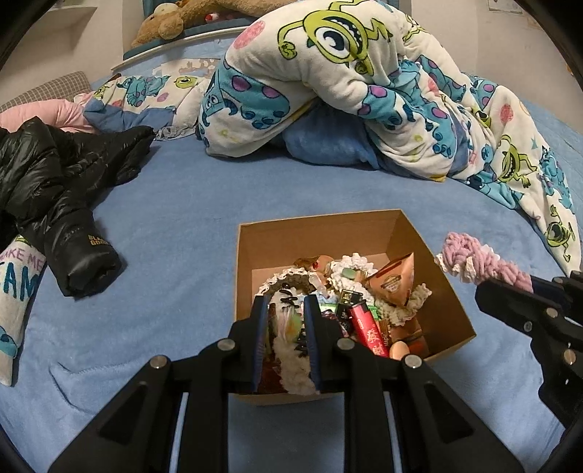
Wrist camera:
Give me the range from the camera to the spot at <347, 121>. I'd estimate 434 mm.
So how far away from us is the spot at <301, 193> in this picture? Around 427 mm.
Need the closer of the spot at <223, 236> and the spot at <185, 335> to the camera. Looks like the spot at <185, 335>.
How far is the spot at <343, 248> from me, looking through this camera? Roughly 281 mm from the viewpoint.
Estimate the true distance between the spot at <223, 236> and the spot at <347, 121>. roughly 365 mm
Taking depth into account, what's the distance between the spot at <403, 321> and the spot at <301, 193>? Best guess: 309 mm.
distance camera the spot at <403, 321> 182 mm from the camera.
